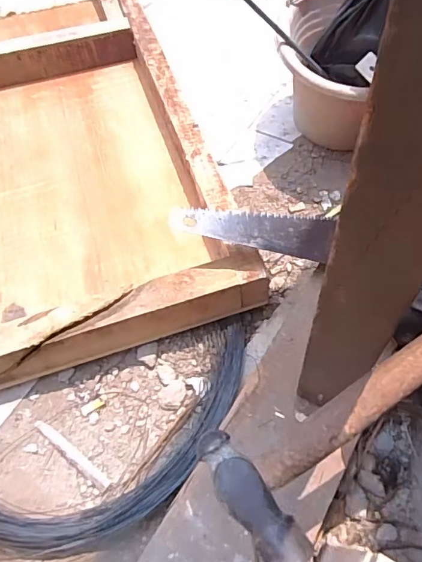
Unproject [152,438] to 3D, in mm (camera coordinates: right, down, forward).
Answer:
(-64, 173, 513)

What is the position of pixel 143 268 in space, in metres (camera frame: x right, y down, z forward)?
(-0.088, -0.018, 0.592)

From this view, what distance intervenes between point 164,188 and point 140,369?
0.271m

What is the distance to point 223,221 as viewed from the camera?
49.8 centimetres

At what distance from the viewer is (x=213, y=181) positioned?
1.954 feet

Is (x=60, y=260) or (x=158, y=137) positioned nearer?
(x=60, y=260)

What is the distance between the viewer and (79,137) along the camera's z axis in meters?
0.748

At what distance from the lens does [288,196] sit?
0.685 m

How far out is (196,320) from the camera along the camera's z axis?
536 millimetres

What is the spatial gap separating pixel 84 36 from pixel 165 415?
680mm

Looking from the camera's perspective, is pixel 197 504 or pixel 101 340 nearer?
pixel 197 504

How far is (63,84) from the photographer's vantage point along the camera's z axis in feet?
2.696

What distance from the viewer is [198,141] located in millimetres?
635

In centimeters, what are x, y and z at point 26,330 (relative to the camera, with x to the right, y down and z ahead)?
(-19.5, 5.1, 48.8)

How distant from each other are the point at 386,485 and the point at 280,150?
49.8cm

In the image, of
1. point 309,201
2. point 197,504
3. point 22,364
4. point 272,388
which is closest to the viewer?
point 197,504

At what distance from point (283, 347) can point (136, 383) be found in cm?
18.5

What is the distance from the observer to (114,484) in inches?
19.12

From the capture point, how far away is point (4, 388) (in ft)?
1.734

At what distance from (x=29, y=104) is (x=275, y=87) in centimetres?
44.0

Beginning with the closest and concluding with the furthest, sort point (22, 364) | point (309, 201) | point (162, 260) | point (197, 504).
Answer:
point (197, 504), point (22, 364), point (162, 260), point (309, 201)

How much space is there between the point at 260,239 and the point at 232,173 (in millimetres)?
241

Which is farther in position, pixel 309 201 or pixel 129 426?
pixel 309 201
